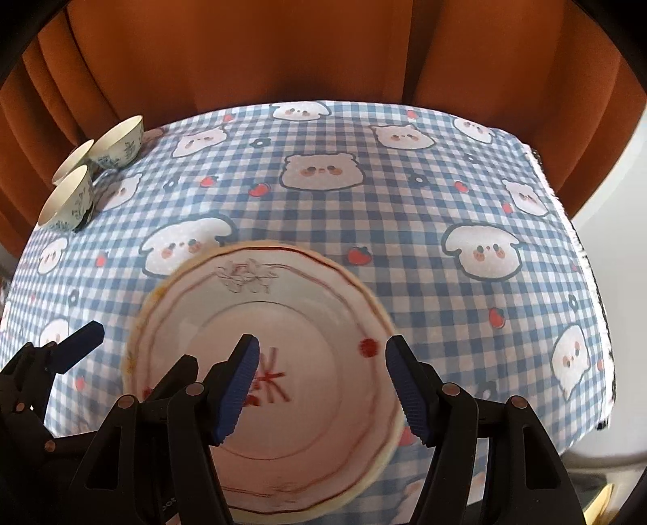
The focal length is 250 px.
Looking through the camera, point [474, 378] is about 17.9 centimeters away.
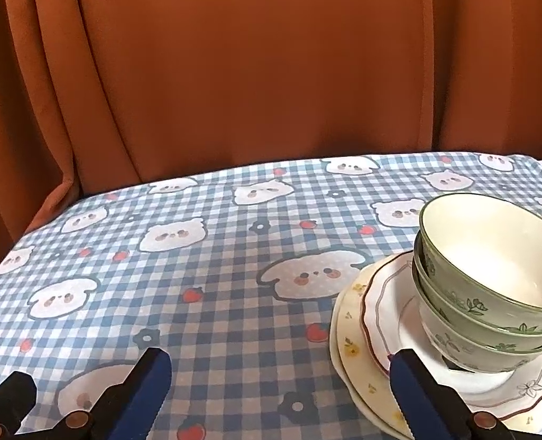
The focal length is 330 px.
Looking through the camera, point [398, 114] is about 58.1 centimeters away.
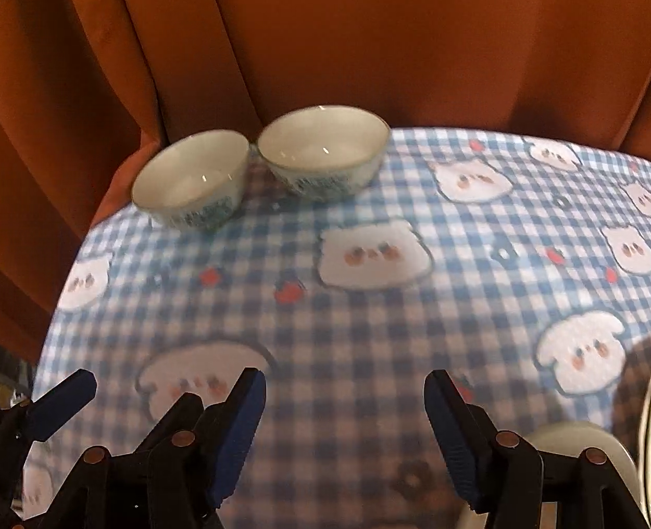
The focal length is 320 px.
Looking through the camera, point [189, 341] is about 24.9 centimeters away.
